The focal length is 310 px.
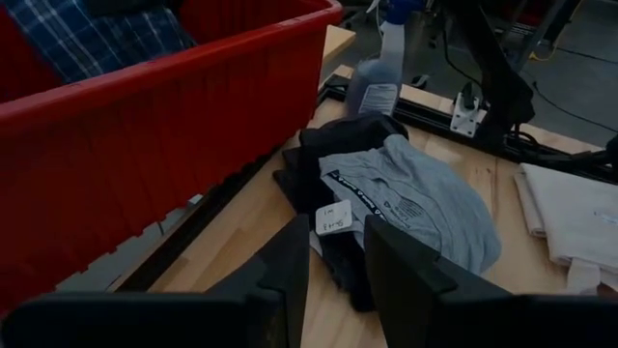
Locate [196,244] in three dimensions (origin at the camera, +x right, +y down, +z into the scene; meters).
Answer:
(-0.156, 0.091, 0.424)

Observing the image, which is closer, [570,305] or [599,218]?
[570,305]

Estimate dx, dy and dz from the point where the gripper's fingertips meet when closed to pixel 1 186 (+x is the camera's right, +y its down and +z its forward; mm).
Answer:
(-242, -12, 123)

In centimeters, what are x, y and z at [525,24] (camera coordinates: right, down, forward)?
(230.1, -163.6, 331.8)

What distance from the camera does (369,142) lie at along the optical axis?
51.4 centimetres

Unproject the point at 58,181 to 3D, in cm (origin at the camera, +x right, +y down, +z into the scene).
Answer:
(-21.6, 0.3, 26.4)

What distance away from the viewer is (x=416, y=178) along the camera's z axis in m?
0.409

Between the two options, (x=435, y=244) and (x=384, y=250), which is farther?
(x=435, y=244)

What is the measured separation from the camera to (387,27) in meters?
0.533

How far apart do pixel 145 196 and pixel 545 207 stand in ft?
1.931

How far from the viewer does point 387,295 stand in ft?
0.271

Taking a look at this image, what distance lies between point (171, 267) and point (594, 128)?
340.7 cm

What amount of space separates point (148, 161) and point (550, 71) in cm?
435.6

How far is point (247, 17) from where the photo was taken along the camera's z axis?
1.871ft

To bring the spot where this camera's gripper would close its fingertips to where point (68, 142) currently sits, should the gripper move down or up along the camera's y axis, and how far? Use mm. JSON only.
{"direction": "up", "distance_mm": 47}

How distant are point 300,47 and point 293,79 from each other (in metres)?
0.048

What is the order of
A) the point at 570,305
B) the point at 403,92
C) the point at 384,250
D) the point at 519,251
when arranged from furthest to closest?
the point at 403,92, the point at 519,251, the point at 384,250, the point at 570,305

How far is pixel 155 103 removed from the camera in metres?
0.298

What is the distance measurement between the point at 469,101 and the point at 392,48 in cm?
30.2

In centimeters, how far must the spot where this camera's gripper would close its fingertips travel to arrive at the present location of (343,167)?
31.0

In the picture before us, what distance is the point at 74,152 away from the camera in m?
0.261

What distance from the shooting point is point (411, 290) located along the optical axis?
6.8 centimetres

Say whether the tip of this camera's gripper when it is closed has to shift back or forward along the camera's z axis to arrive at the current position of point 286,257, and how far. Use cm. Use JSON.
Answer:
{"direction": "back", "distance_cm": 3.7}

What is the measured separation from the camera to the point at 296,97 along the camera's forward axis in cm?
50.2

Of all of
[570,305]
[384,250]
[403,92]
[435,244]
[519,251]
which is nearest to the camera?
[570,305]

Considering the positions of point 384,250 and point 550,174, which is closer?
point 384,250

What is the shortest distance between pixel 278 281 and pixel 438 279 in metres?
0.032
